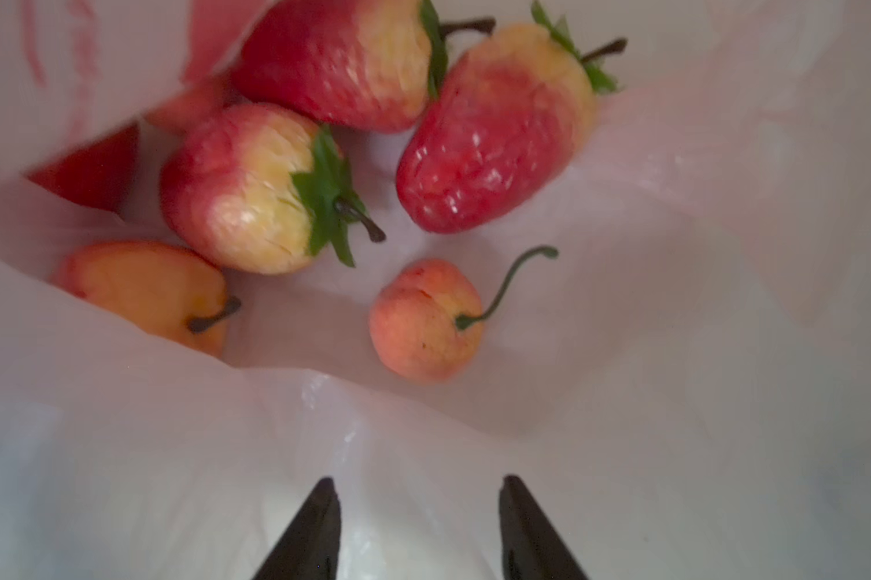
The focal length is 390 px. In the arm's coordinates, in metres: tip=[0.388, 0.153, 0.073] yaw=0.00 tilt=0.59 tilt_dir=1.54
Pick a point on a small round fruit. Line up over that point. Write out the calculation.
Small round fruit: pixel (423, 324)
Spot straight below the gripper: (412, 432)
Offset right in the picture ≈ 0.004 m
Offset up in the picture ≈ 0.039 m
Picture right, in the arm's axes = (cos(yaw), sin(yaw)) = (cos(0.00), sin(0.00)) = (1.000, 0.000)
Picture up, in the arm's axes = (-sin(yaw), cos(yaw)) = (0.000, 1.000)
Move = offset right × picture right + offset up × picture up = 0.004 × (1.000, 0.000) + 0.039 × (0.000, 1.000) = (0.004, 0.039) m
Goal = tip + move = (0.388, 0.153) + (0.004, 0.039) = (0.392, 0.192) m
Distance to move = √(0.004² + 0.039²) = 0.039 m
Lined up before the move (within 0.02 m)? 0.039 ≥ 0.02, so no
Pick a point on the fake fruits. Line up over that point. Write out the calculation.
Fake fruits: pixel (266, 192)
Spot straight below the gripper: (412, 432)
Offset right in the picture ≈ -0.047 m
Offset up in the picture ≈ 0.079 m
Picture right, in the arm's axes = (cos(yaw), sin(yaw)) = (cos(0.00), sin(0.00)) = (1.000, 0.000)
Picture up, in the arm's axes = (-sin(yaw), cos(yaw)) = (0.000, 1.000)
Move = offset right × picture right + offset up × picture up = -0.047 × (1.000, 0.000) + 0.079 × (0.000, 1.000) = (-0.047, 0.079) m
Goal = tip + move = (0.388, 0.153) + (-0.047, 0.079) = (0.341, 0.232) m
Distance to move = √((-0.047)² + 0.079²) = 0.092 m
Lined up before the move (within 0.02 m)? 0.092 ≥ 0.02, so no
